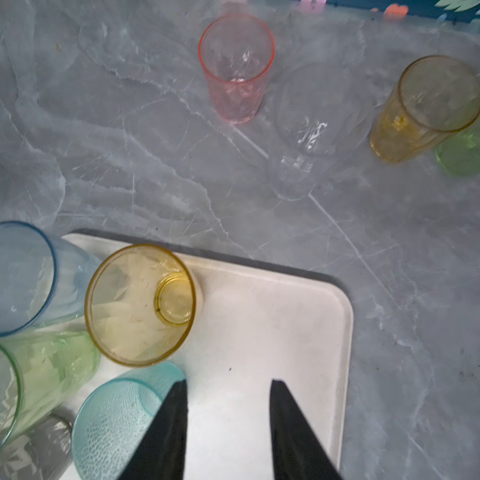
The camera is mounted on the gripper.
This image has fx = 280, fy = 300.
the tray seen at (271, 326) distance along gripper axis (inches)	7
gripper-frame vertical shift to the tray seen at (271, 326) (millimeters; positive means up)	-149
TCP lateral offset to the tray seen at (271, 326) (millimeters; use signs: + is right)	58
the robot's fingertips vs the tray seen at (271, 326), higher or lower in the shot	lower
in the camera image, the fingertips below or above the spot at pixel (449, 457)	above
